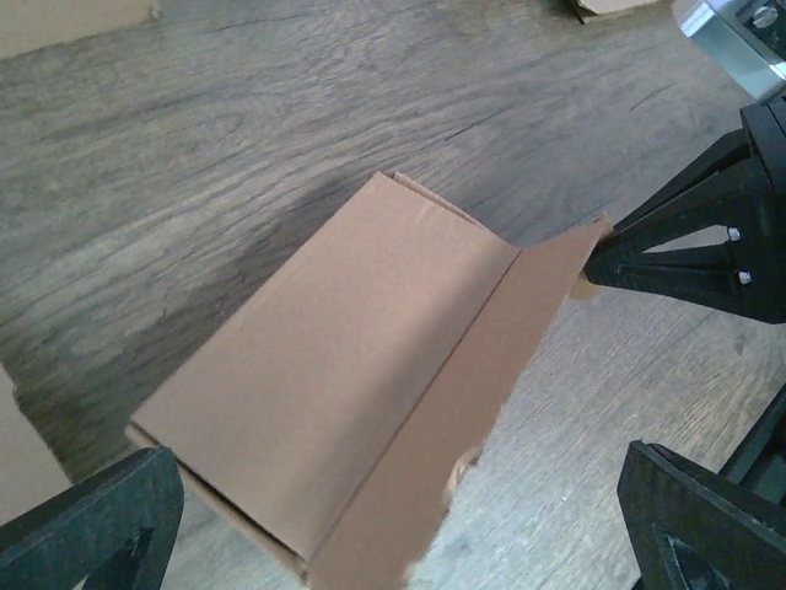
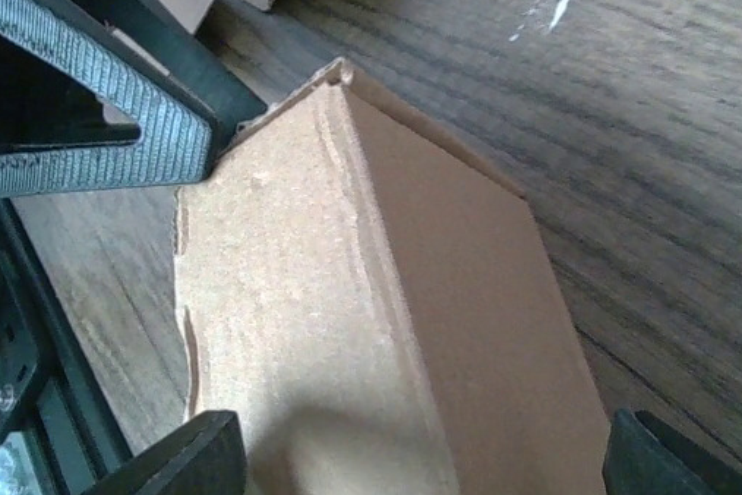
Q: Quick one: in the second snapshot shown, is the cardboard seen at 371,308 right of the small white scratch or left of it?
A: left
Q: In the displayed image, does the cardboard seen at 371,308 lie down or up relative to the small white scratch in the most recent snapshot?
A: down
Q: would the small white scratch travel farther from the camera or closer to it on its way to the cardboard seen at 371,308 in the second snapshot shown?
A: closer
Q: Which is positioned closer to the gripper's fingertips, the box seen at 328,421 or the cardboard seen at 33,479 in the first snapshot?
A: box
